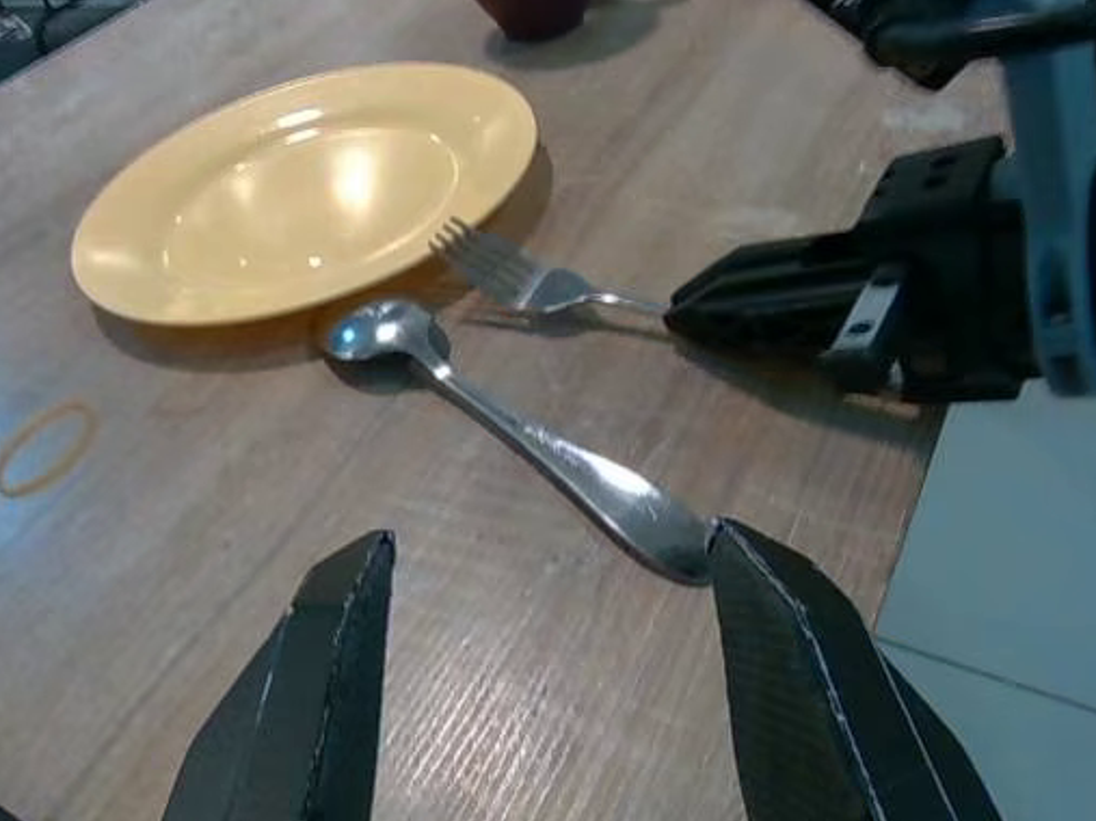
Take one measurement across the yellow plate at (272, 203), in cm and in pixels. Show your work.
Physical size ≈ 20.9 cm
Opposite edges: (74, 269), (532, 117)
Apparent size = √((532 − 74)² + (269 − 117)²) = 483 px
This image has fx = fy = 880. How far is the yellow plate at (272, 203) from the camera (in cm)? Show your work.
Distance = focal length × physical size ÷ apparent size = 880 × 20.9 ÷ 483 = 38.1 cm
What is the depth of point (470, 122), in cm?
40.5
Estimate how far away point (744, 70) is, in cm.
41.2
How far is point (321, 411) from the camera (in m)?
0.300
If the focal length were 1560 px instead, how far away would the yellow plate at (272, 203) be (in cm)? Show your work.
Distance = focal length × physical size ÷ apparent size = 1560 × 20.9 ÷ 483 = 67.5 cm
